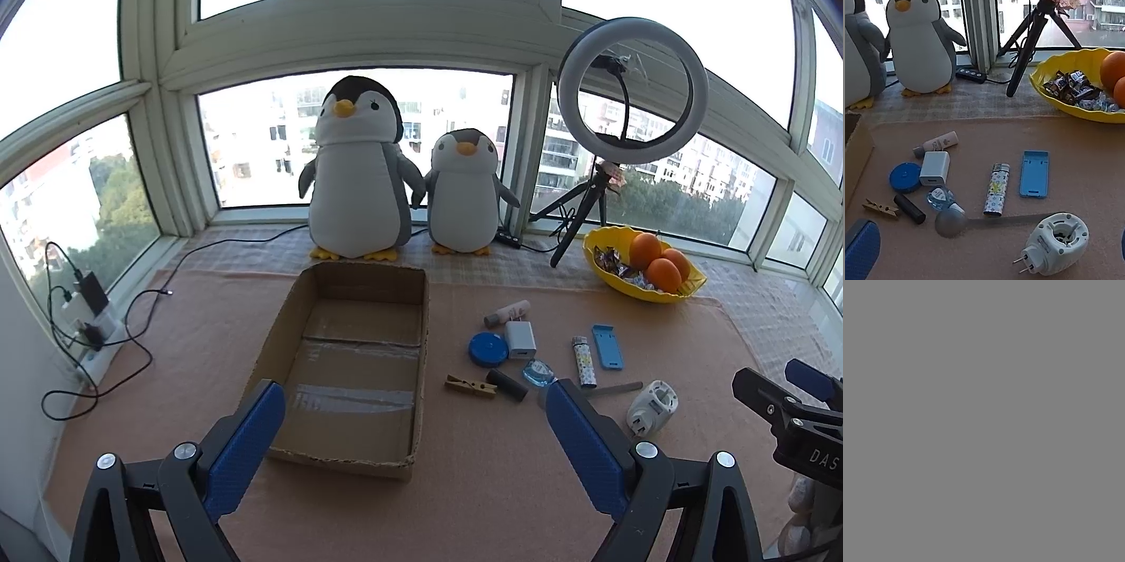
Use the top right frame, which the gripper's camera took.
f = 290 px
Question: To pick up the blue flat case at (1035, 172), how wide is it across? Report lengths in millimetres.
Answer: About 39 millimetres, judging by the image.

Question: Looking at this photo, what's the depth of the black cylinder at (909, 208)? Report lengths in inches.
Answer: Its depth is about 13.9 inches.

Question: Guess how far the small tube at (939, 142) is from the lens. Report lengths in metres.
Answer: Close to 0.436 metres.

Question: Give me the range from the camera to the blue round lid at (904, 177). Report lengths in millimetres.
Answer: The camera is 395 millimetres from the blue round lid at (904, 177).

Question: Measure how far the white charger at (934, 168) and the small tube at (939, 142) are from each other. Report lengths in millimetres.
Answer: Estimated: 55 millimetres.

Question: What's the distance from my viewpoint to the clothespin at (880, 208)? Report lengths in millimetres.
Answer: 358 millimetres, roughly.

